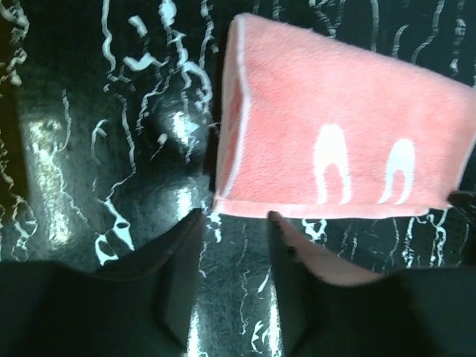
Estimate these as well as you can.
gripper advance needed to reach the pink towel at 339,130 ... 8.3 centimeters
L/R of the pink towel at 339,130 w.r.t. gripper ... right
